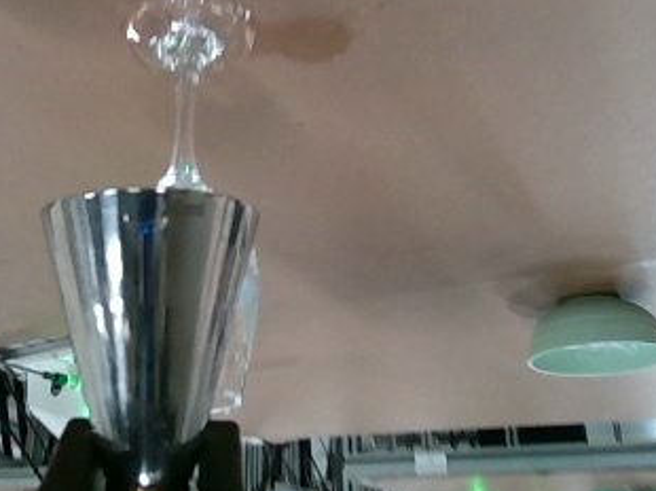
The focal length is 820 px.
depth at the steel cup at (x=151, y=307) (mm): 138
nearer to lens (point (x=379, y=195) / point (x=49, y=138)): point (x=49, y=138)
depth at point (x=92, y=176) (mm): 584
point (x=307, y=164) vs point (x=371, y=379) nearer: point (x=307, y=164)
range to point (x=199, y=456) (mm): 145
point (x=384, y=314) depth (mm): 908
